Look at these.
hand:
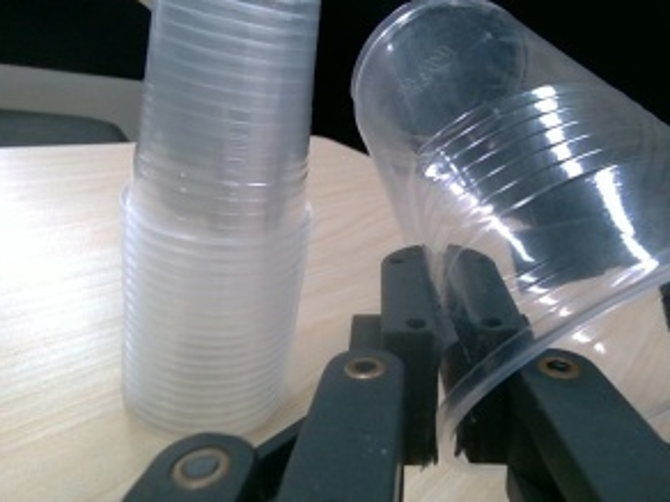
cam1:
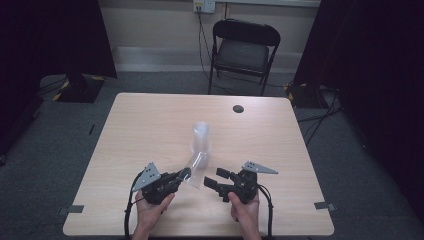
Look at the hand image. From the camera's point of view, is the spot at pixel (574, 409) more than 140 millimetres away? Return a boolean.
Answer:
False
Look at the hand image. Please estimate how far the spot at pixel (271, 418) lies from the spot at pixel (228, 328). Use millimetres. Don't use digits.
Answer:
Sixty-one millimetres
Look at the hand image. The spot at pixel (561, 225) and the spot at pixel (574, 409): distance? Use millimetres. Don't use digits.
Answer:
Thirty millimetres
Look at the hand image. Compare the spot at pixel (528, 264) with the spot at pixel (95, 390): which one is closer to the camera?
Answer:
The spot at pixel (528, 264)
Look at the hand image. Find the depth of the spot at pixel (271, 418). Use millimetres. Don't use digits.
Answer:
Two hundred twenty-seven millimetres
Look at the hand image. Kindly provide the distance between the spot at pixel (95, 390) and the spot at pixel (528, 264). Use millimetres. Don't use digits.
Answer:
Two hundred ten millimetres
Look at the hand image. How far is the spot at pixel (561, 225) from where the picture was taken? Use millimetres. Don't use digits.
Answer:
Seventy-six millimetres
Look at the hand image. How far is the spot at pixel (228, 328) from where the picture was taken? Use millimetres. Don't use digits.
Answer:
One hundred eighty-nine millimetres
